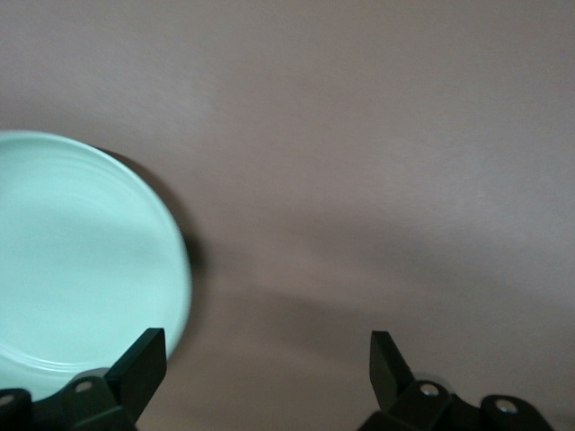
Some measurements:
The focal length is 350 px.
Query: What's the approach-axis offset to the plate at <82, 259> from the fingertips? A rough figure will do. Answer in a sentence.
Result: Measured along the approach axis, the fingertips are short of the plate at <82, 259> by 4 inches.
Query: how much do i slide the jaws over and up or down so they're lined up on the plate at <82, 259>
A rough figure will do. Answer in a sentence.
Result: Pointing the fingers straight at the plate at <82, 259> calls for a shift of 6 inches left and 1 inch up.
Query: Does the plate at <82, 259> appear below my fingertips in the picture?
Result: No.
